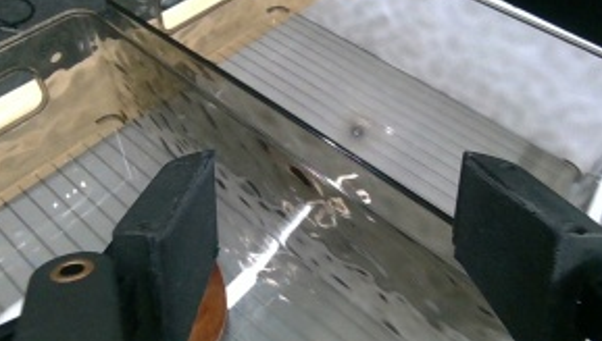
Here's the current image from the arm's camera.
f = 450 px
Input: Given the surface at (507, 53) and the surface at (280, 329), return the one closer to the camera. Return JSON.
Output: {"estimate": "surface at (280, 329)"}
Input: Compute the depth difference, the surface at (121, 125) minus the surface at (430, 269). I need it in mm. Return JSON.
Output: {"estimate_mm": 102}
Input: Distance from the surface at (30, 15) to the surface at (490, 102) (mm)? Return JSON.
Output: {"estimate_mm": 1521}
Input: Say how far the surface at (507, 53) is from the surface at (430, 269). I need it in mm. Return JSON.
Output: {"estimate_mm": 168}
